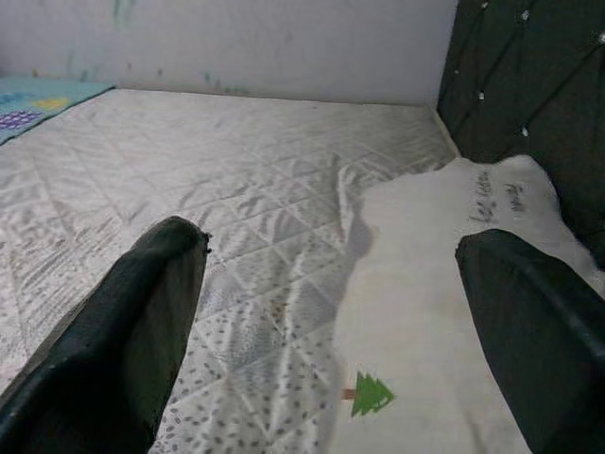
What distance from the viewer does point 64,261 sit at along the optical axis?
2.095ft

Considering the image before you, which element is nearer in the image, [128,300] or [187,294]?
[128,300]

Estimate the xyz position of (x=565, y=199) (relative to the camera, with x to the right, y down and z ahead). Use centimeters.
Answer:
(36.9, -3.6, 54.4)

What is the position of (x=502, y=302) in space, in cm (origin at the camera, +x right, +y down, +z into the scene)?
(4.3, 1.7, 8.3)

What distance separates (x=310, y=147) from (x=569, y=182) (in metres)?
0.628

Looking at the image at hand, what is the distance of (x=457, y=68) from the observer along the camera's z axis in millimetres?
1096

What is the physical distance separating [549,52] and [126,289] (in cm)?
74.8

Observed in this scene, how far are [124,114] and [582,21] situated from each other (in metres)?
1.162

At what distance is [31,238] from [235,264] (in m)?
0.378

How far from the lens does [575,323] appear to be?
63 millimetres

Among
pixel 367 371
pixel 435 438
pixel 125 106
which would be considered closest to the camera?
pixel 435 438

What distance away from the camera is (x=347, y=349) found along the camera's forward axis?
0.404 m

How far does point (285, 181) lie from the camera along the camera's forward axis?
0.883 metres

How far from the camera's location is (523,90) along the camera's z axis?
69.1 centimetres

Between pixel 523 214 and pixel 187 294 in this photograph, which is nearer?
pixel 187 294

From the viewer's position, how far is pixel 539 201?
51.1cm

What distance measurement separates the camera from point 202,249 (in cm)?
10.3

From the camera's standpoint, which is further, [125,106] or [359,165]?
[125,106]

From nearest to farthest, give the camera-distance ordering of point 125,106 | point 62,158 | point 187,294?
point 187,294 → point 62,158 → point 125,106

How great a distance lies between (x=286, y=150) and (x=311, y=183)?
7.17 inches

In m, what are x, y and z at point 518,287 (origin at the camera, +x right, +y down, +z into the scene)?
(0.043, 0.012, 0.077)

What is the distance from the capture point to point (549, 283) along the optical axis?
0.234 ft

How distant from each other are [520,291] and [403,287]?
34.4cm
